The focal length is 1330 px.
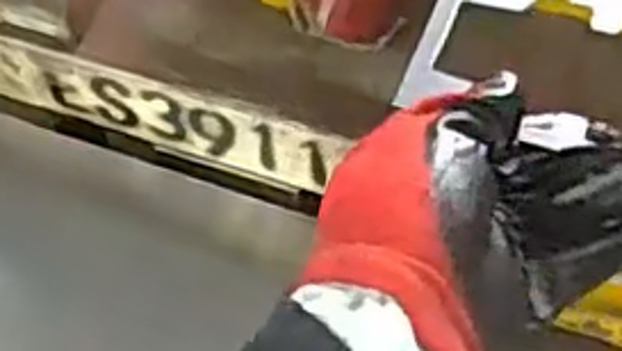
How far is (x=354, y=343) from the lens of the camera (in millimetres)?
370

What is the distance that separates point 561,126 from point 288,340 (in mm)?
147

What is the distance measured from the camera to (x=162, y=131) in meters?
0.632

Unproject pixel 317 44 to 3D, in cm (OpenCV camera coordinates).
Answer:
(0.3, -6.0, 60.8)

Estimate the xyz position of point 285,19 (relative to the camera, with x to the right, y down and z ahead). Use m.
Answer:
(-0.012, -0.072, 0.614)

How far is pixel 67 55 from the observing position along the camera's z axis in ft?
2.043

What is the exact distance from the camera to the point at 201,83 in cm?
62.3

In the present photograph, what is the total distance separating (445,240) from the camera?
0.394 meters

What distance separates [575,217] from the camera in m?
0.446

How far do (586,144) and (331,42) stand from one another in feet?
0.581

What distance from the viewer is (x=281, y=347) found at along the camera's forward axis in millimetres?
372

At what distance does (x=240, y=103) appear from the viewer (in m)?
0.597

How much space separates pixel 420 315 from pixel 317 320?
29 millimetres

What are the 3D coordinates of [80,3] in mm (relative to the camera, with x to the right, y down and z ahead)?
(-104, -78, 598)

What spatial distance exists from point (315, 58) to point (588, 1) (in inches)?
5.84

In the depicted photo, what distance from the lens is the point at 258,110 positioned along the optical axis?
596 mm
